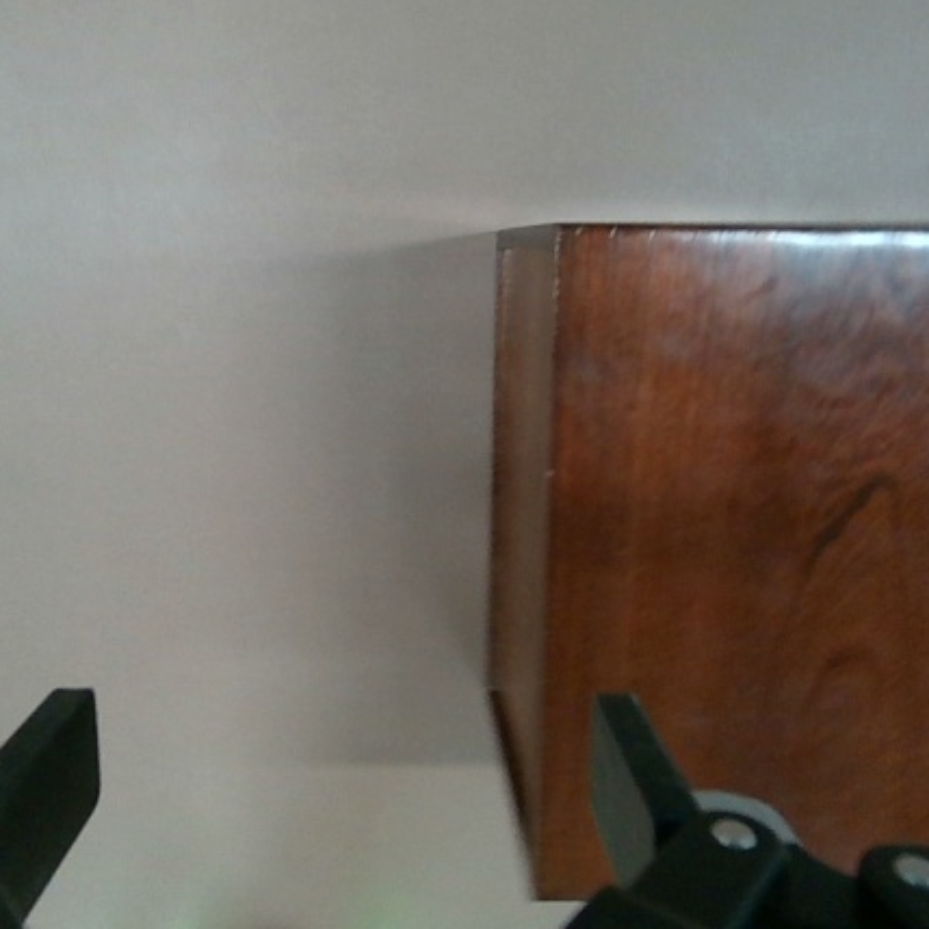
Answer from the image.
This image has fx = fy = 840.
The end effector points straight at the wooden box at (787, 486) after shifting 19.4 cm to the right and 1.0 cm up.
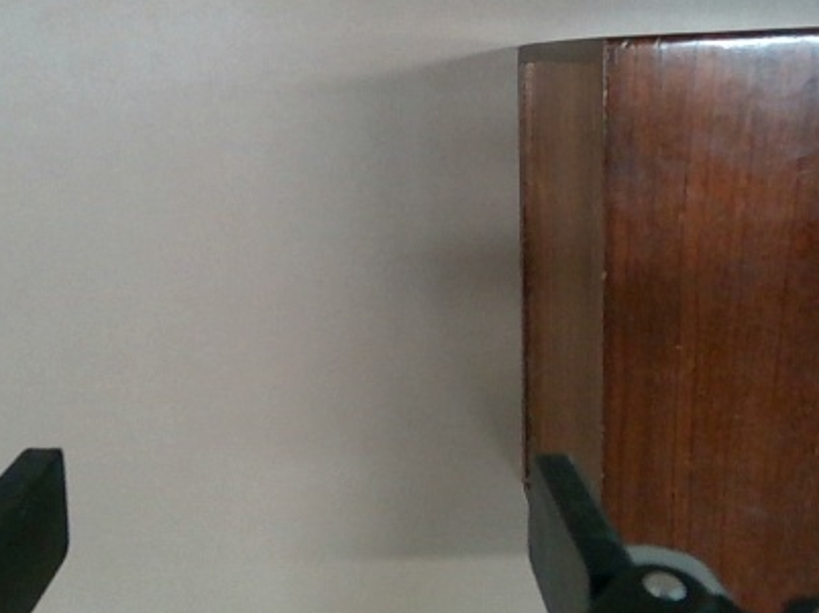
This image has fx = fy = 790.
The end effector points straight at the wooden box at (758, 208) after shifting 20.9 cm to the right and 3.7 cm up.
